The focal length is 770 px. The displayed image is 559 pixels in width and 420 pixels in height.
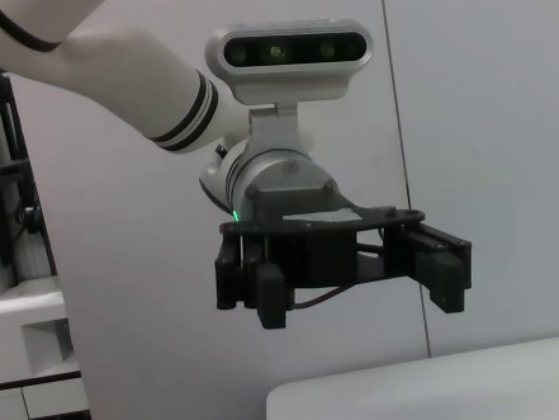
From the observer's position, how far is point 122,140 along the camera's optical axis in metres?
0.826

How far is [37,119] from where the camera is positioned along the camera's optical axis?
819 millimetres

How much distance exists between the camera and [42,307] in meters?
1.242

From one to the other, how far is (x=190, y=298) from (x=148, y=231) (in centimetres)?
8.9

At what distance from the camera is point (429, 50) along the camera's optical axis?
0.812 metres

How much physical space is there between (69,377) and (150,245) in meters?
0.511

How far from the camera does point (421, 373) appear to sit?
85.2 centimetres

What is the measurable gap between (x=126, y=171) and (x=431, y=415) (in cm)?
40.4

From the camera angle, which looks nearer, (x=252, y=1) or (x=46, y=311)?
(x=252, y=1)

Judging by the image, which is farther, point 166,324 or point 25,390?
point 25,390

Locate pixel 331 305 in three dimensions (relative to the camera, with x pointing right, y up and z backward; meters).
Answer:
(0.060, -0.109, -0.880)

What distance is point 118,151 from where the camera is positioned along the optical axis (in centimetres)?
82.9

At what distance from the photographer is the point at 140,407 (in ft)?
2.958

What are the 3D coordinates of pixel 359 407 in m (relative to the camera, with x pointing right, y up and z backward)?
(0.083, -0.204, -0.800)

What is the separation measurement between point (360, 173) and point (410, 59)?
13.5 cm

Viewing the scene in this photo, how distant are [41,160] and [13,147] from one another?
20.90 inches

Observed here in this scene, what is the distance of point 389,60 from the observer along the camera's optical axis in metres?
0.814

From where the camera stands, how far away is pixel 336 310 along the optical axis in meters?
0.881

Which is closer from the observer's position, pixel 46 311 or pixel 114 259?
pixel 114 259

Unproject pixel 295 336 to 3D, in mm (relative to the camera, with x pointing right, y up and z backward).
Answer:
(19, -145, -887)

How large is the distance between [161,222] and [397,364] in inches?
12.34
